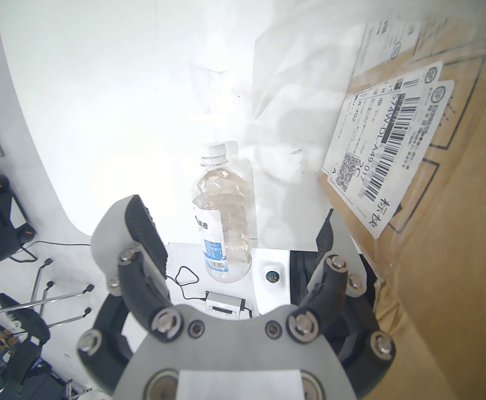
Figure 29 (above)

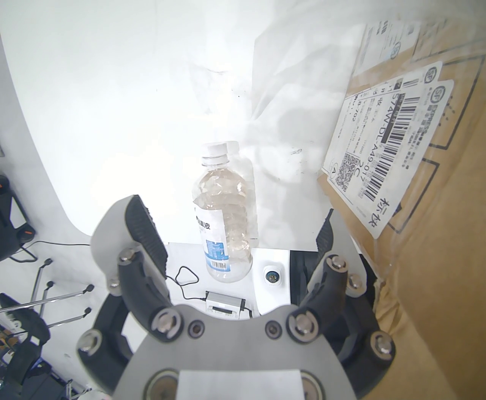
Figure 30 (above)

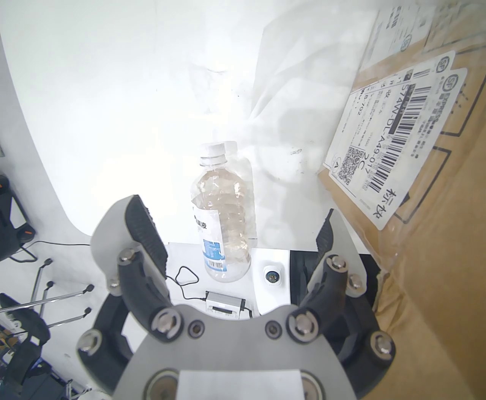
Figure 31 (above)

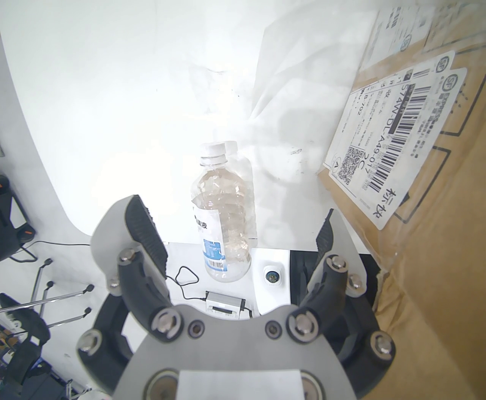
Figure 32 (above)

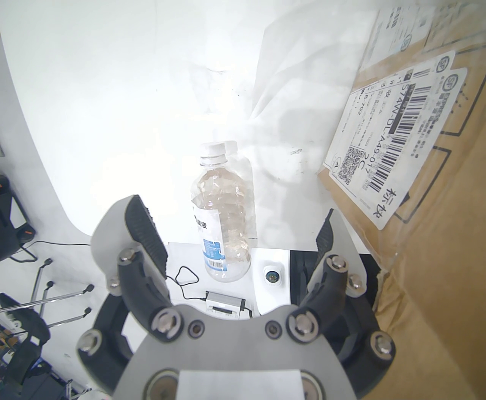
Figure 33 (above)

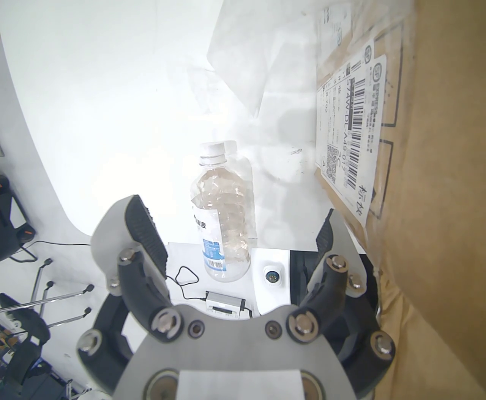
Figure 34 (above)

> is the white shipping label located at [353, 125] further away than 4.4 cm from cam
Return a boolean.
true
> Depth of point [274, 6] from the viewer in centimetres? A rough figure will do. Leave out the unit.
16
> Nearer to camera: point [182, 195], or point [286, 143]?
point [286, 143]
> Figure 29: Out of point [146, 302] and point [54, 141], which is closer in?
point [146, 302]
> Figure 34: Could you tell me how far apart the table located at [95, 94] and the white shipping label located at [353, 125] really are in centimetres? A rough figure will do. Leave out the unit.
31
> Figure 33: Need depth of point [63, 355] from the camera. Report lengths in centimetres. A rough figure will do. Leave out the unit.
233
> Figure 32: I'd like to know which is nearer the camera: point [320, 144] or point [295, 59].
point [295, 59]
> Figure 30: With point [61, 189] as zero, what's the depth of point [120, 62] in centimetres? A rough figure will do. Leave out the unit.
-11
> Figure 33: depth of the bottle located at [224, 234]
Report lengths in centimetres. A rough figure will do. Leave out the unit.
22
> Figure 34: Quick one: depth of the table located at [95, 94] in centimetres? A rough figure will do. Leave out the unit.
24
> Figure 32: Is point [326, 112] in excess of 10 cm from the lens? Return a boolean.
true
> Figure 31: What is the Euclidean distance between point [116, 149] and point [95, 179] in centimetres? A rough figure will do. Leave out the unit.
8
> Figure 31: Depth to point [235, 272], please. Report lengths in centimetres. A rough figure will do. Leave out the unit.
24
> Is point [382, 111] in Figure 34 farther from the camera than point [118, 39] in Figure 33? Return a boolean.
false
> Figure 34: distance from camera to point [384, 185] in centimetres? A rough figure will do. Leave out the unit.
7
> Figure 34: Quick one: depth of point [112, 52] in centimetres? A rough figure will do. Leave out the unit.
21
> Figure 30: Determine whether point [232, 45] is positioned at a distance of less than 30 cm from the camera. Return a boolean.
true
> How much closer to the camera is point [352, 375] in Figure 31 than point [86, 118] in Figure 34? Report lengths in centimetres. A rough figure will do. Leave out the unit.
20
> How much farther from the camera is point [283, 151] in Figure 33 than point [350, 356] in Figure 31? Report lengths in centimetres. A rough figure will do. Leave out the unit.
16
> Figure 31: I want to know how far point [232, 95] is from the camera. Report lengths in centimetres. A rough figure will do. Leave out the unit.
21
